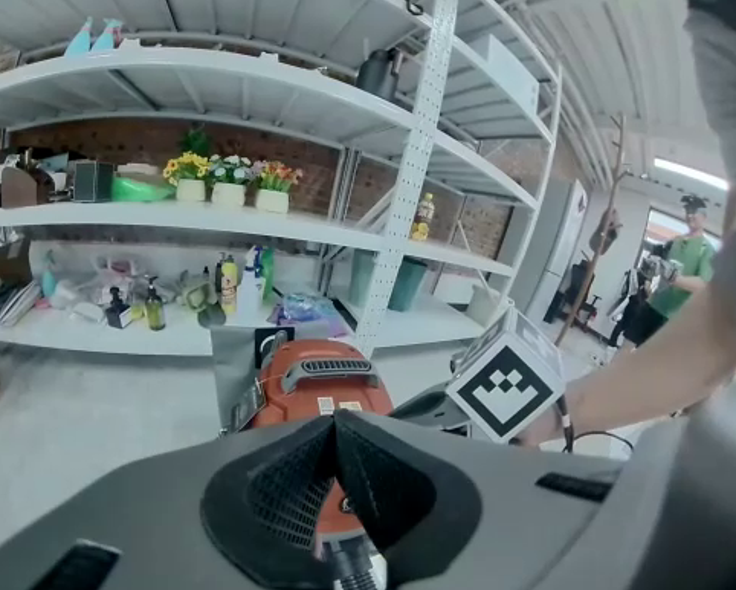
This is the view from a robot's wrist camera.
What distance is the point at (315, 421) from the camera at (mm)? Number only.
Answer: 96
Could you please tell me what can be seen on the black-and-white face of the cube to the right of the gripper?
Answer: It shows a square, pixelated black-and-white marker pattern.
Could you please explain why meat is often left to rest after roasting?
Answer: Resting lets the juices settle back through the meat, so it stays moister when it is sliced.
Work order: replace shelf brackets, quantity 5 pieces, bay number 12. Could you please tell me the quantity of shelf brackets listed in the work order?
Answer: 5 pieces
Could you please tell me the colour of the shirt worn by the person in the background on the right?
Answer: Green
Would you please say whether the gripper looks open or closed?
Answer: It looks closed.
